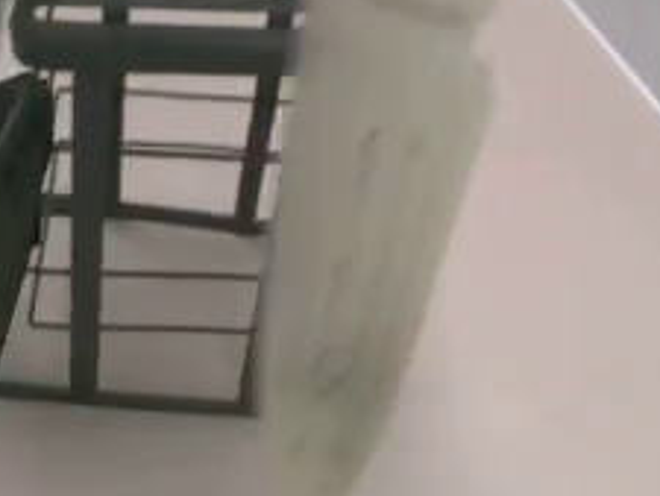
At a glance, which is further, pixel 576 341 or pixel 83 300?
pixel 576 341

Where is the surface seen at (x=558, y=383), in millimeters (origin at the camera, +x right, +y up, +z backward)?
(129, -75, -554)

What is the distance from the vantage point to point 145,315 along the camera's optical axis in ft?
1.617

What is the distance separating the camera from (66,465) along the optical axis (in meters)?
0.440

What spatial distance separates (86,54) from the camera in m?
0.294

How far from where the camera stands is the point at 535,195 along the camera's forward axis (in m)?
0.655

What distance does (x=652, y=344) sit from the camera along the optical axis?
1.956 ft

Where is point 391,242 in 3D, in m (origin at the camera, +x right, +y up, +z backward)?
(0.010, 0.001, -0.157)

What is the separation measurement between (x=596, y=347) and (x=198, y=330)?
24.0 cm

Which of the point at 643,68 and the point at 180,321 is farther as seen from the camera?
the point at 643,68

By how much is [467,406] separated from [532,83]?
32.0cm

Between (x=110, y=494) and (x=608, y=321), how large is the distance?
0.318m

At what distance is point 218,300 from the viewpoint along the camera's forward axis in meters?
0.513

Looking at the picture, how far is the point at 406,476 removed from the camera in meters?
0.484

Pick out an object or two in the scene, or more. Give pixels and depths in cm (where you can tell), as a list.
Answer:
- hanging utensil [371,253]: 15.7 cm
- wire rack [165,107]

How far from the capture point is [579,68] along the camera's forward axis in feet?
2.545

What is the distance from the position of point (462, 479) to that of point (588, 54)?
41.1 centimetres
